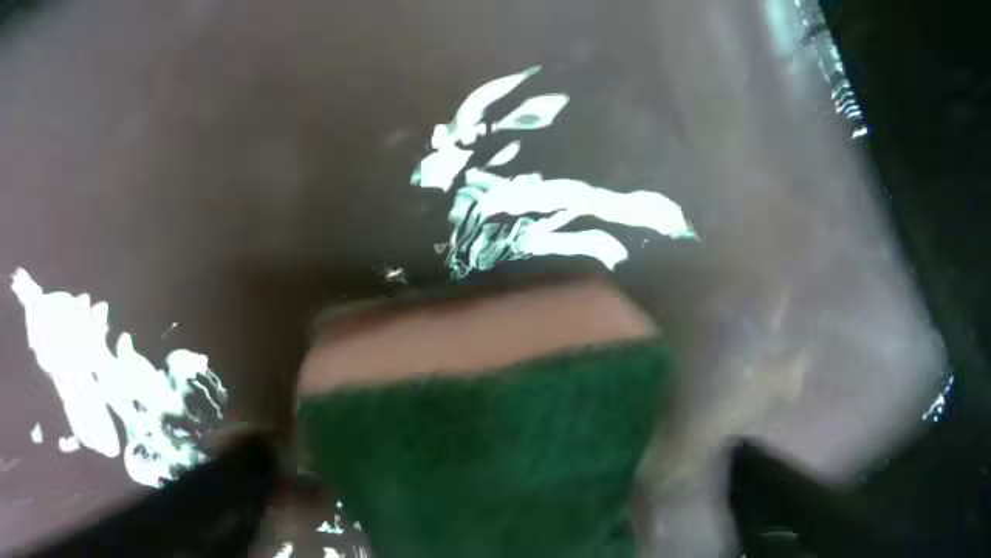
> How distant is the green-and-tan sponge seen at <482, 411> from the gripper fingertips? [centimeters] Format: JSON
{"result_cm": 2.8}
